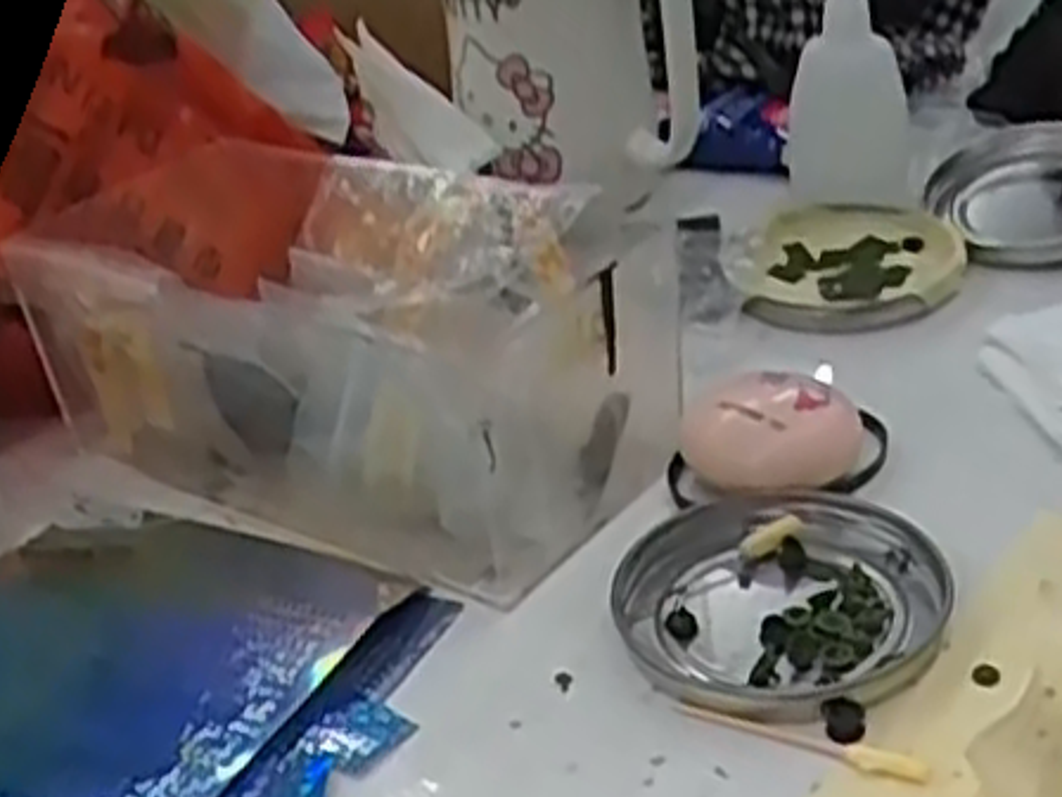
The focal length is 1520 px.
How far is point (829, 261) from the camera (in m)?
0.514
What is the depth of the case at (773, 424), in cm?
41.4
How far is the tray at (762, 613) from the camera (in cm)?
36.7
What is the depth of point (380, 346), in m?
0.404
